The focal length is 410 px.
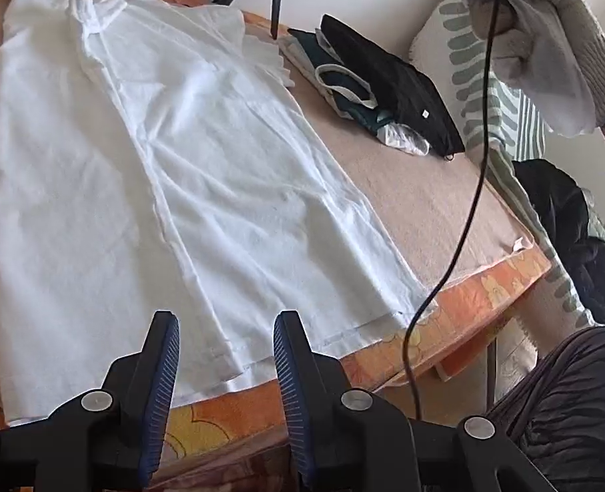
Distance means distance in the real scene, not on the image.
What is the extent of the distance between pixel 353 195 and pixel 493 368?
75.3 centimetres

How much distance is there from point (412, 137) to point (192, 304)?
476 millimetres

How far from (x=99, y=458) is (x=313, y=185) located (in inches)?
12.09

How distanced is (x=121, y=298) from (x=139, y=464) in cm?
14.7

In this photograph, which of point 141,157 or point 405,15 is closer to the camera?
point 141,157

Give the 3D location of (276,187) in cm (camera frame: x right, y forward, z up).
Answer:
(-2.0, 32.1, 4.5)

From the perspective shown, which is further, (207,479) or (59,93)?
(207,479)

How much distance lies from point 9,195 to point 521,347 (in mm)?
1518

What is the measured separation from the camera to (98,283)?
0.628 ft

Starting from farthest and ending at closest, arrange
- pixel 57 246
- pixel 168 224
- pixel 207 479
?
1. pixel 207 479
2. pixel 168 224
3. pixel 57 246

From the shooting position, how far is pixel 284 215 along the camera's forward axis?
308 millimetres

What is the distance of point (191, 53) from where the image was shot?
0.413 metres

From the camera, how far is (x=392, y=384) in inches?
11.41

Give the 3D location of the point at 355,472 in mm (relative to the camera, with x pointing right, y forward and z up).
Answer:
(11, 67, -41)

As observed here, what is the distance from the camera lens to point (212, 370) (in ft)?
0.656

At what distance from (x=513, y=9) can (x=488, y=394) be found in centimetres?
91.6

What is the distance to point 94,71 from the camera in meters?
0.299

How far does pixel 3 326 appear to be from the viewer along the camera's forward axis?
0.479 feet

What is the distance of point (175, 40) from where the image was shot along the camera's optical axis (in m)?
0.419

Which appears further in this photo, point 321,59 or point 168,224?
point 321,59

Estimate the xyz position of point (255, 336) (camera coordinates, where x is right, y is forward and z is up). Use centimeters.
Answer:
(-2.6, 22.9, -5.1)

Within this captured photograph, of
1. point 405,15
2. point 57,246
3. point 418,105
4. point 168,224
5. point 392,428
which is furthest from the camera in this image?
point 405,15

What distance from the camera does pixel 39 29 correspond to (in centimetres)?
30.0
